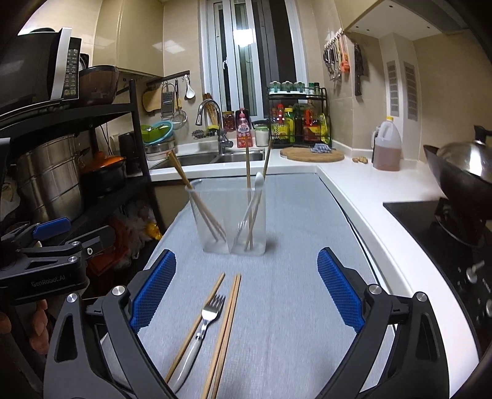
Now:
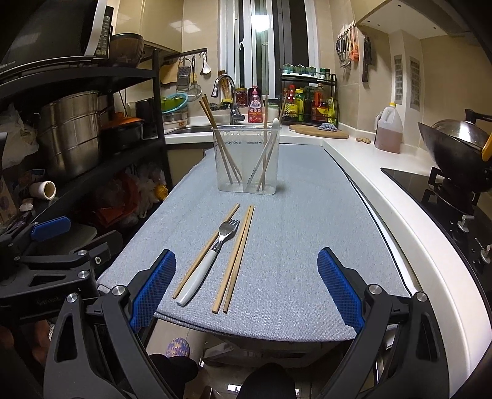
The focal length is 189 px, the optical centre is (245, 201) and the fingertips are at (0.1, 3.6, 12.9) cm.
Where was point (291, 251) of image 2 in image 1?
[280, 335]
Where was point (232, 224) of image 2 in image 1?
[215, 305]
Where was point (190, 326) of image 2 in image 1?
out of view
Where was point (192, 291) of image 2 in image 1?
[180, 382]
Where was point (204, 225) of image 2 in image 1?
[187, 302]
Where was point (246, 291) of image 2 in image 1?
[232, 382]
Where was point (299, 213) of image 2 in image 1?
[291, 279]
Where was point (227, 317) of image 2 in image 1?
out of view
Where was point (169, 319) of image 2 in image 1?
out of view
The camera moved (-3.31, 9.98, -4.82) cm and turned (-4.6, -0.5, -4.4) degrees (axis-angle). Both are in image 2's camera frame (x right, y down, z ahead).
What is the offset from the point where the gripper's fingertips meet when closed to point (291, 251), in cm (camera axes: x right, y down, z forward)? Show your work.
Match in image 1: (280, 335)
Lens distortion: too large to triangulate
Depth by eye: about 27.9 cm
Right of the camera: about 7.0 cm
Down from the camera: about 7.9 cm
From the fingertips = (right, down, depth) - fingertips = (7.0, 7.9, 27.9) - (0.1, 3.6, 12.9) = (6.9, 4.3, 15.0) cm
Between the fingers? no
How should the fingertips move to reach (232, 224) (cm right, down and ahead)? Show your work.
Match in image 1: (215, 305)
Lens distortion: too large to triangulate
Depth by eye: about 32.7 cm
Right of the camera: about -2.4 cm
Down from the camera: about 4.1 cm
From the fingertips = (right, down, depth) - fingertips = (-2.4, 4.1, 32.7) - (0.1, 3.6, 12.9) = (-2.5, 0.5, 19.8) cm
Between the fingers? no
